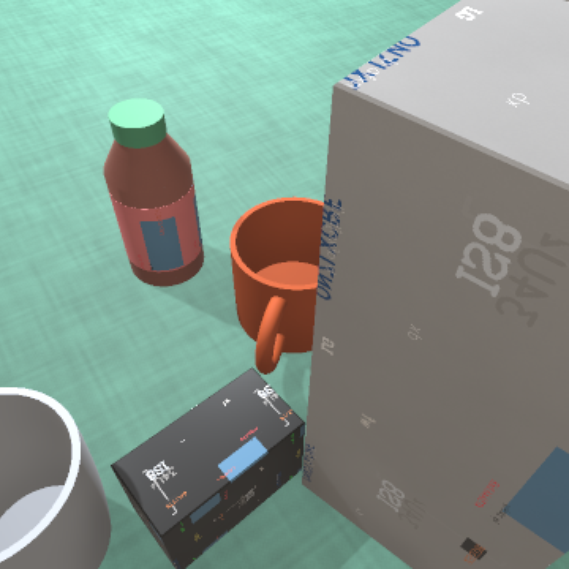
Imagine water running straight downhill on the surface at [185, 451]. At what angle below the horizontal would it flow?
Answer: 0 deg.
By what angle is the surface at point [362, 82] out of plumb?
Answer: 89 deg.
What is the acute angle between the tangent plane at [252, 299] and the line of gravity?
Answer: 1 deg.
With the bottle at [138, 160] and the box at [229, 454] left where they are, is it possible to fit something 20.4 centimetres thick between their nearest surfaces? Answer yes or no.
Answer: No.
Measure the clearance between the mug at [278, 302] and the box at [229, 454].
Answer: 1.3 centimetres.
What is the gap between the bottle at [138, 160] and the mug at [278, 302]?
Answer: 3.5 centimetres.
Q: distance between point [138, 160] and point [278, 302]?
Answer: 11.4 centimetres.
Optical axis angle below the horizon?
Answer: 49 deg.
